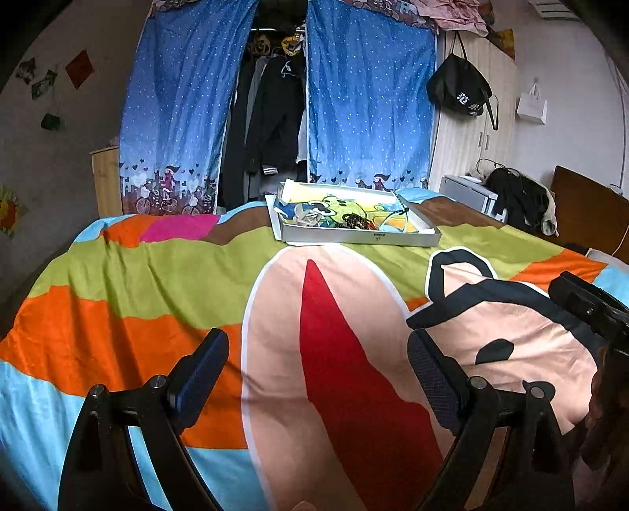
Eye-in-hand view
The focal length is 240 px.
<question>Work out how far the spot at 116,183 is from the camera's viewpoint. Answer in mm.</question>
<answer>870 mm</answer>
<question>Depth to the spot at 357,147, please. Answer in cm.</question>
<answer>106.5 cm</answer>
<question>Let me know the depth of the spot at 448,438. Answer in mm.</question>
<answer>196 mm</answer>
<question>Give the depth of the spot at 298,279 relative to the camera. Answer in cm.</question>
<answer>39.1 cm</answer>
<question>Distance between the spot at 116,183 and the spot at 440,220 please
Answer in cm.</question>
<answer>143.2 cm</answer>
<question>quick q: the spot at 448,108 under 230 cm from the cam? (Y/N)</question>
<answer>Y</answer>
